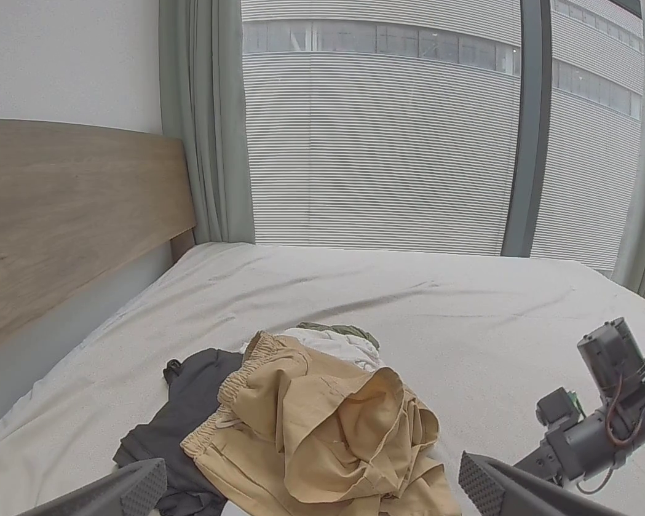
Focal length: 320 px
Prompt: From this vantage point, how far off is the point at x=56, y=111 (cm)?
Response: approx. 60.4 cm

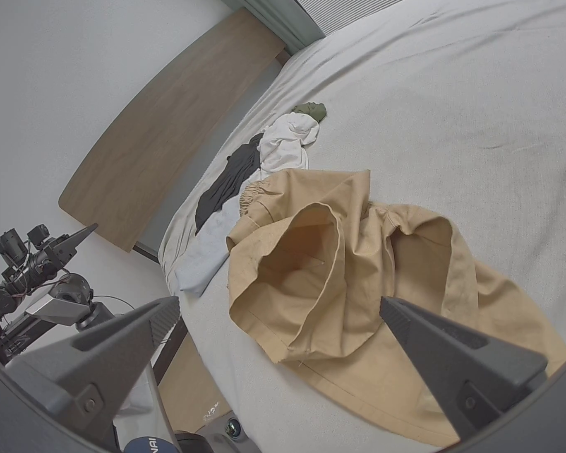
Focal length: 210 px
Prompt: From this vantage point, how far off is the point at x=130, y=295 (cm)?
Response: approx. 93.0 cm

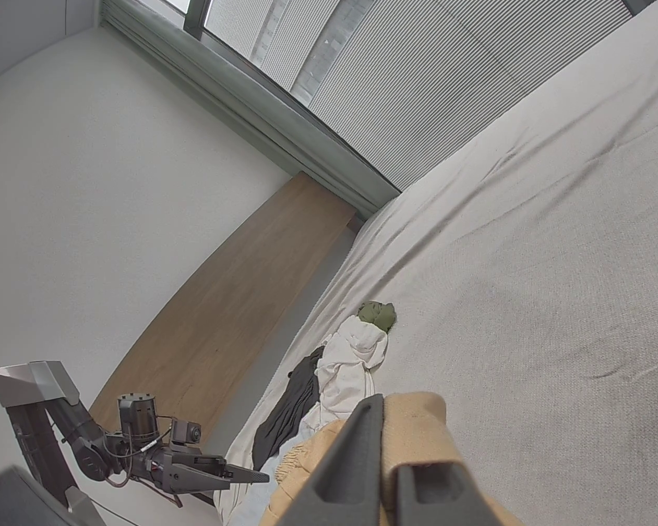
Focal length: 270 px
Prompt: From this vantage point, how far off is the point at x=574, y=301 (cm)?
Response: approx. 19.1 cm

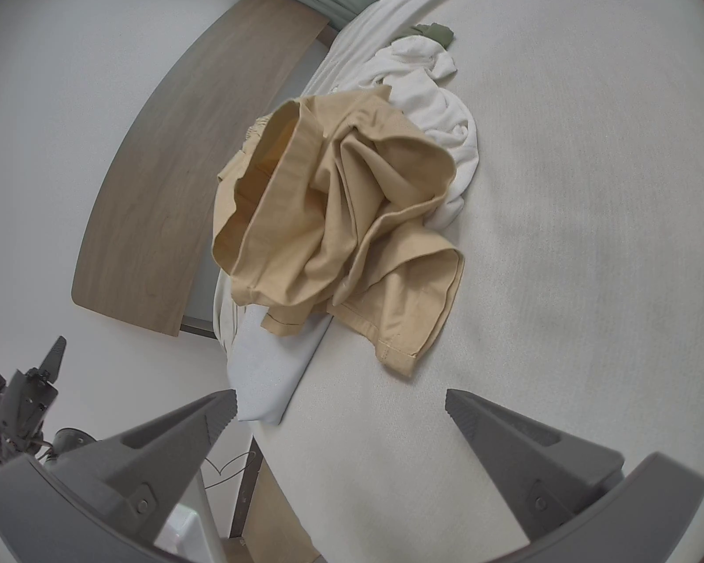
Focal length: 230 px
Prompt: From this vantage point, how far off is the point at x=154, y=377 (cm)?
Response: approx. 63.4 cm

